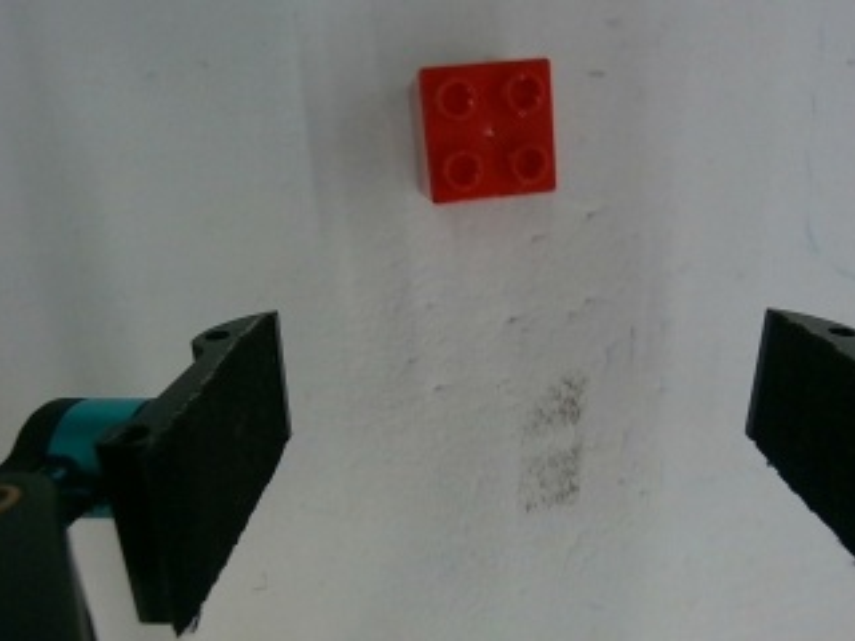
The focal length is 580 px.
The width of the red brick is 3.0 cm.
